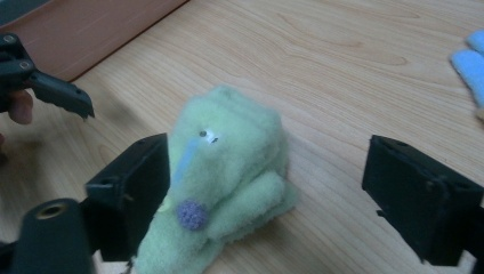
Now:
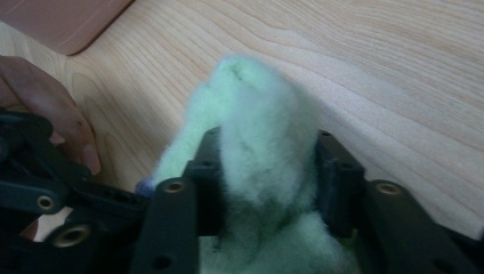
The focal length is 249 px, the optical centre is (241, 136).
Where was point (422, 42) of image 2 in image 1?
[317, 89]
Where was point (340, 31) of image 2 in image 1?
[274, 80]
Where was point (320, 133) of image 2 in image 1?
hidden
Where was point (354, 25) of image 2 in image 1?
[282, 78]
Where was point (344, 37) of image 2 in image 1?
[276, 84]
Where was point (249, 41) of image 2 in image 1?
[217, 83]
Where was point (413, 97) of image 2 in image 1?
[314, 117]
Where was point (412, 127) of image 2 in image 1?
[314, 132]
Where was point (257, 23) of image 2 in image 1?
[222, 72]
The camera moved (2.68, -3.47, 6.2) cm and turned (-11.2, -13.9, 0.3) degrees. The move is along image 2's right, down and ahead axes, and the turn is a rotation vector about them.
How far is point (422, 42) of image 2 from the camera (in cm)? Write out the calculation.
Match in image 1: (317, 89)
Lens distortion: small
Corrected for the turn = (317, 89) rotated by (11.2, 13.9, -0.3) degrees = (397, 26)
Shift in x = 397 − 422 = -25 px
Pixels from centre = 397 − 241 = 156 px
Depth = (focal length × move right − pixels from centre × move ahead) ÷ shift = (249 × 2.68 − 156 × 6.2) ÷ (-25) = (667.32 − 967.2) ÷ (-25) = -299.88 ÷ (-25) = 12.0 cm
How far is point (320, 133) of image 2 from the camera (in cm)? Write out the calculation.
Match in image 1: hidden, so can't triangulate
Estimated depth ≈ 9.7 cm
